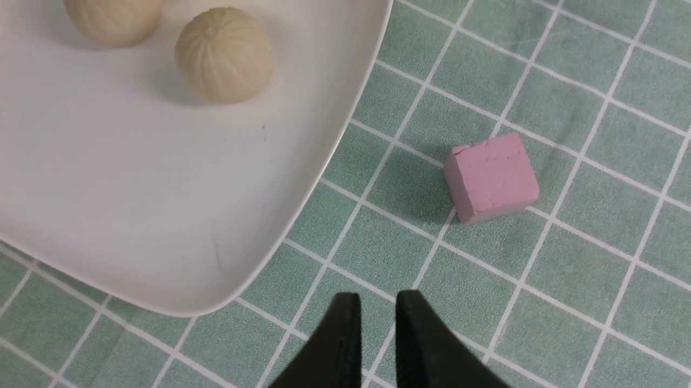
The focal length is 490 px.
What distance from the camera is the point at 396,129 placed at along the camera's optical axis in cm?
28.1

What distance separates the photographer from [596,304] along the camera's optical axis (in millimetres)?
253

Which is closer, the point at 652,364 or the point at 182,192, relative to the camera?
the point at 652,364

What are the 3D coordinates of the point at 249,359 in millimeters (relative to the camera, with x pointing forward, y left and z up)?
(259, 50, -84)

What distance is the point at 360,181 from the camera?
0.903 ft

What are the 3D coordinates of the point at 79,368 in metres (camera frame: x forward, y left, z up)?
(0.265, 0.142, -0.092)

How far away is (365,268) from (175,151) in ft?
0.42

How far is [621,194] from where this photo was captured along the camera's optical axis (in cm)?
26.5

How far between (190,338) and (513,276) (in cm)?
17.5

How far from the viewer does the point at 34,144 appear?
0.957 ft

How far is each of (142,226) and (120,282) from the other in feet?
0.11

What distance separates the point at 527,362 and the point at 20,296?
11.12 inches

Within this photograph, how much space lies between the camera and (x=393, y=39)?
293 millimetres

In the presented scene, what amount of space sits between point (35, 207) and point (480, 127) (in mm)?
260

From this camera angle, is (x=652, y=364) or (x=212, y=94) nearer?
(x=652, y=364)

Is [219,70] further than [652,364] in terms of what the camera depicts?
Yes

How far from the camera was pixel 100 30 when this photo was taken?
28.2 centimetres

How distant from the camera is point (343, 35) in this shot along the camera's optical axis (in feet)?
0.94

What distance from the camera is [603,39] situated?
286 mm

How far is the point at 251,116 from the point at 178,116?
0.144 feet

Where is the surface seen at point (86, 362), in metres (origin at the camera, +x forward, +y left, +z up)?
(0.265, 0.139, -0.088)
